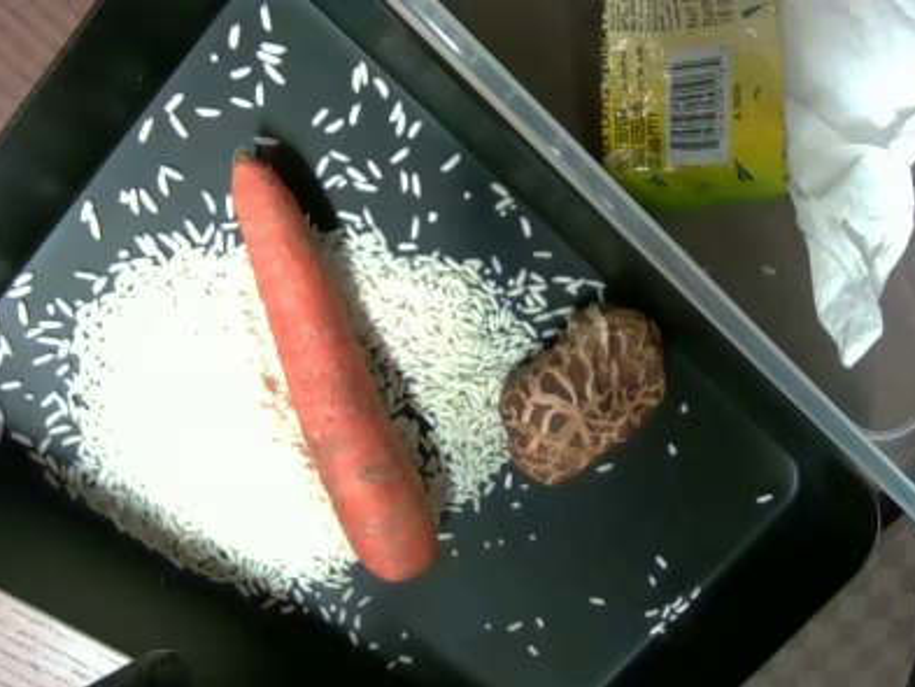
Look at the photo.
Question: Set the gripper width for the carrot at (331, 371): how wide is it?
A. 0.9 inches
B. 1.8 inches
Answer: A

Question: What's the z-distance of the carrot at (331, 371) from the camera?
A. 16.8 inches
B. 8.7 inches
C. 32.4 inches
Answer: B

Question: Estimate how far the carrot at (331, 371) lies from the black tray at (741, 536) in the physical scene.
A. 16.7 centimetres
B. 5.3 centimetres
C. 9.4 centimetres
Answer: A

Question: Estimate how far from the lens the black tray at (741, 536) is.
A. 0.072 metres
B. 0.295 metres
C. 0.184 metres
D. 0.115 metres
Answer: B

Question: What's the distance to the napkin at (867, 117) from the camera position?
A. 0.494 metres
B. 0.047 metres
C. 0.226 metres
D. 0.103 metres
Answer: C

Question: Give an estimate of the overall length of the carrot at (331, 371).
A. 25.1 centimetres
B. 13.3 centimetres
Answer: B

